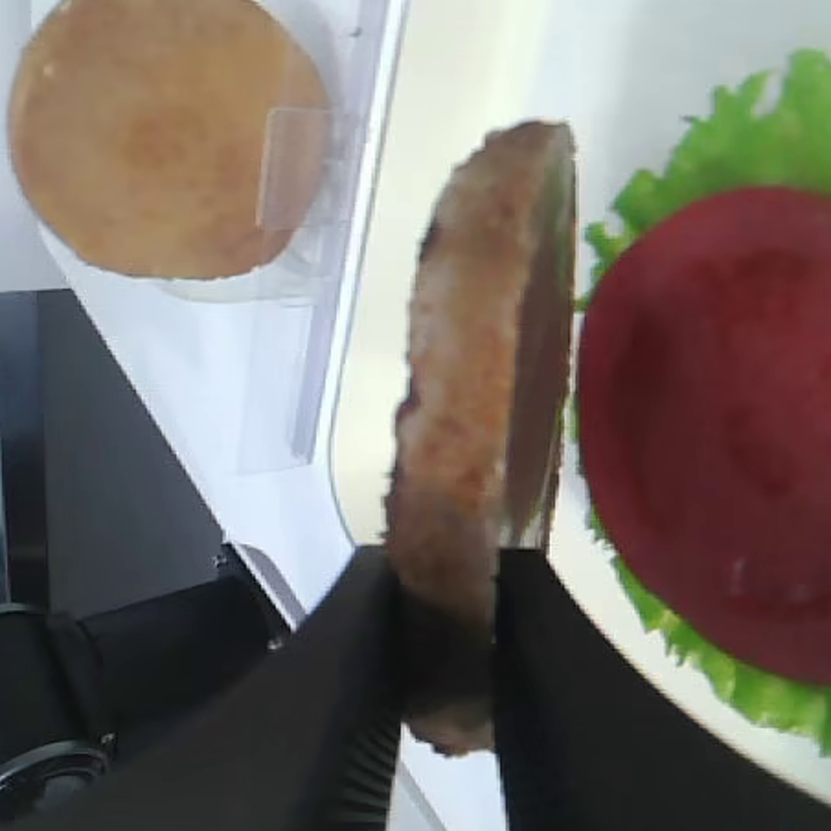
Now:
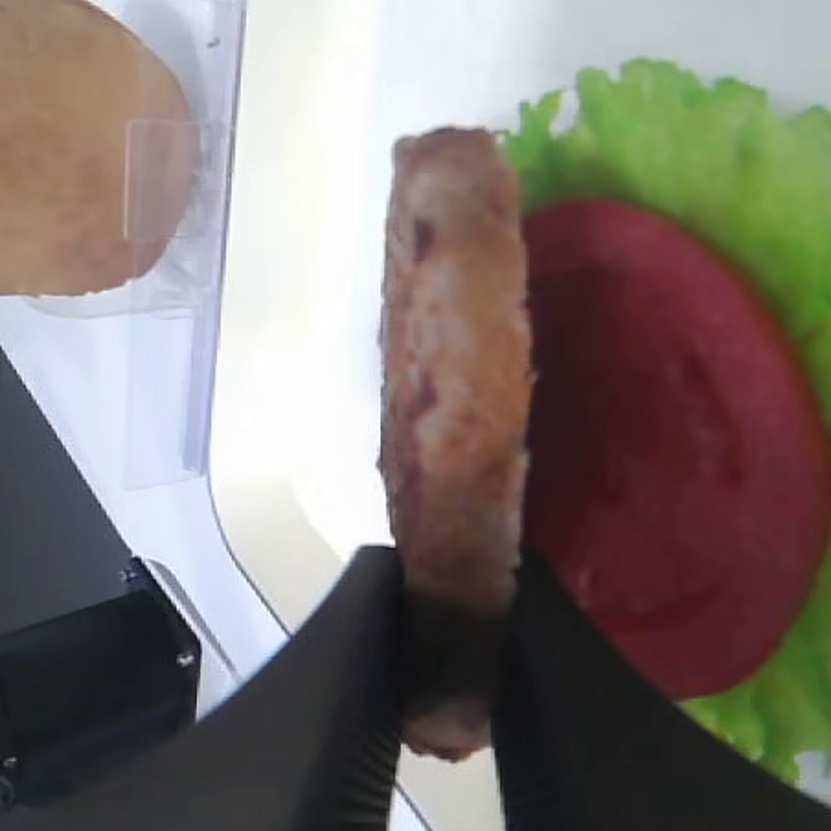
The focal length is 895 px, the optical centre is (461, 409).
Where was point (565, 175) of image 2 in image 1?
[760, 160]
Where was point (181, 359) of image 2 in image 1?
[296, 347]
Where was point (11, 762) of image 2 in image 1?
[109, 738]
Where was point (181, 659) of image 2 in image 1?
[271, 644]
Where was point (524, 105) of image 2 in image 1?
[720, 90]
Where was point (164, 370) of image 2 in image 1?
[278, 358]
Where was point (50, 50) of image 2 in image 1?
[201, 38]
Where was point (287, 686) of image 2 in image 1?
on the gripper
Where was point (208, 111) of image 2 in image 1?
[343, 102]
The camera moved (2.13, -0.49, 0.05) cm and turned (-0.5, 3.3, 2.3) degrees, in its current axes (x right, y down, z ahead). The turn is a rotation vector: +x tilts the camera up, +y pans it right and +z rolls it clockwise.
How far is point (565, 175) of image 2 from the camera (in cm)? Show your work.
Same point in image 1: (760, 160)
Lens distortion: small
Without the rotation = (760, 160) rotated by (0.5, -3.3, -2.3) degrees = (694, 145)
Disparity in x = 694 − 565 = 129 px
Pixels from centre = 694 − 461 = 233 px
Depth = (focal length × move right − pixels from centre × move ahead) ÷ disparity = (895 × 2.13 − 233 × 0.05) ÷ 129 = (1906.35 − 11.65) ÷ 129 = 1894.7 ÷ 129 = 14.7 cm
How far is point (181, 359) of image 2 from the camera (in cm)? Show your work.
Same point in image 1: (296, 347)
Lens distortion: small
Without the rotation = (296, 347) rotated by (0.5, -3.3, -2.3) degrees = (239, 346)
Disparity in x = 239 − 181 = 58 px
Pixels from centre = 239 − 461 = -222 px
Depth = (focal length × move right − pixels from centre × move ahead) ÷ disparity = (895 × 2.13 − (-222) × 0.05) ÷ 58 = (1906.35 − (-11.1)) ÷ 58 = 1917.45 ÷ 58 = 33.1 cm
